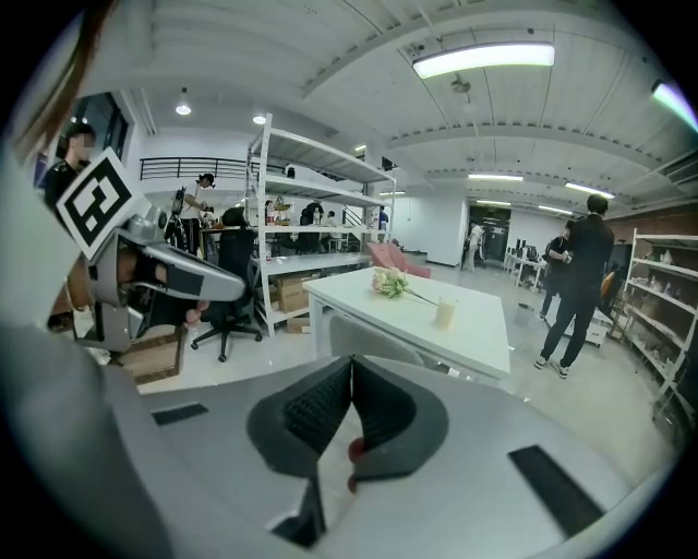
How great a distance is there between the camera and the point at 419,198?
530.7 centimetres

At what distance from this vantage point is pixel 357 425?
760mm

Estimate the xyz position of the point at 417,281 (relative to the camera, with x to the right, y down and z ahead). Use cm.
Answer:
(37.6, 3.8, 89.2)

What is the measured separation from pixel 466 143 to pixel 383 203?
2.292 m

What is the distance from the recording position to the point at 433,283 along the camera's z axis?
2.797 feet

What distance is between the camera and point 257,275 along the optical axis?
5.097ft

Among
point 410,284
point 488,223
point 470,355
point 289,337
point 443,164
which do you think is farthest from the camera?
point 488,223

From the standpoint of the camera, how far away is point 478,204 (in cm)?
476.7

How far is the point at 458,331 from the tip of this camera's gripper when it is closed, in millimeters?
462

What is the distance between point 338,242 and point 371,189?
230.7cm

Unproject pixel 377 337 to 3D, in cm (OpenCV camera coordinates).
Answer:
(6.8, 15.8, 39.1)

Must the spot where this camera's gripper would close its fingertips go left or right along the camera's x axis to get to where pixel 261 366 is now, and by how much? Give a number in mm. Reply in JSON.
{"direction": "left", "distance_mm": 701}

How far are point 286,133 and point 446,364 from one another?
72.56 inches

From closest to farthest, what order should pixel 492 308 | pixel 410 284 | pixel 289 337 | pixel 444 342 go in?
pixel 444 342, pixel 492 308, pixel 410 284, pixel 289 337

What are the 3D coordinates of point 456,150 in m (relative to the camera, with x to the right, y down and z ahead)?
(2.241, -2.632, 2.633)

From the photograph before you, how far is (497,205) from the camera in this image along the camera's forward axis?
14.251 ft

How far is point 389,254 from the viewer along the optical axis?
2253 mm

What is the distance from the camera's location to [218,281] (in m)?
0.121

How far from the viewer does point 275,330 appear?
1.579 meters

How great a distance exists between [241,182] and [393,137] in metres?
6.059

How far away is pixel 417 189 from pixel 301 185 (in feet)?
17.394

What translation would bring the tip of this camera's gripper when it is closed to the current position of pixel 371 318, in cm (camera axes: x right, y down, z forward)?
(7.3, 8.5, 40.1)

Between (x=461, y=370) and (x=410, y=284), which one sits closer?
(x=461, y=370)

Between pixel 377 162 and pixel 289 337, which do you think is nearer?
pixel 289 337

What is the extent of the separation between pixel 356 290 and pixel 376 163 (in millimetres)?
3035

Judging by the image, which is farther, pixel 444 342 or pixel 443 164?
pixel 443 164

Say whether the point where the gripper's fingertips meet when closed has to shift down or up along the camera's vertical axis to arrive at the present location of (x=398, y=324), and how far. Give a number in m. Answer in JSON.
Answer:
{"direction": "down", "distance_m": 0.093}
